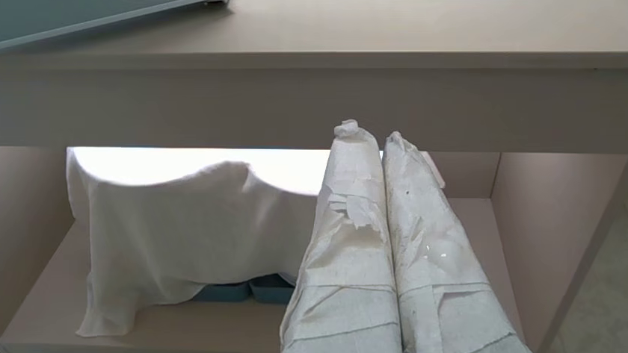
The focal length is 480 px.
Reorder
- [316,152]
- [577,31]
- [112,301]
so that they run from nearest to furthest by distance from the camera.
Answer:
[577,31] → [316,152] → [112,301]

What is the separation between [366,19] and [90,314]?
65.6 centimetres

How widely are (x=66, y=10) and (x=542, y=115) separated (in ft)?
1.36

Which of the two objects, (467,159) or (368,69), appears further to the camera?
(467,159)

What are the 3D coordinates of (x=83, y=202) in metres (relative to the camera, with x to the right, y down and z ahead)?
(-0.362, 0.041, 0.778)

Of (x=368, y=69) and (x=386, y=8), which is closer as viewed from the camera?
(x=368, y=69)

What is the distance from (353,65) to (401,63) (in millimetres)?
38

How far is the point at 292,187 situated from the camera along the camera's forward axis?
629 millimetres

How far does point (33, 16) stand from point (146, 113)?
0.381 ft

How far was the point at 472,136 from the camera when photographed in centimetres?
42.7

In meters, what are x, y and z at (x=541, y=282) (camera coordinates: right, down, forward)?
(0.313, 0.146, 0.645)

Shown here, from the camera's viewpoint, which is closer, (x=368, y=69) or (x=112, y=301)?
(x=368, y=69)

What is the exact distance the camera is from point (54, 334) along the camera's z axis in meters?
0.78

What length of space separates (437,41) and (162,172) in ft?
1.43

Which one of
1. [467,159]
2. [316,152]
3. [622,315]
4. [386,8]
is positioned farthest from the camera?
[622,315]

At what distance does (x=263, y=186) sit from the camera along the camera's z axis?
645 millimetres

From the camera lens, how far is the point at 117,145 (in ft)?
1.56

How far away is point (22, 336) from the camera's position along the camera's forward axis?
0.78 m

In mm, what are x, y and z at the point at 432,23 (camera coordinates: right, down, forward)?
(101, -130, 406)

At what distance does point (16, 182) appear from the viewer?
0.81 m

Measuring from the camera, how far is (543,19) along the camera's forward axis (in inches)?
15.82

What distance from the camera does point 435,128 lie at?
424 millimetres

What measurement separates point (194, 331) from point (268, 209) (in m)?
0.27
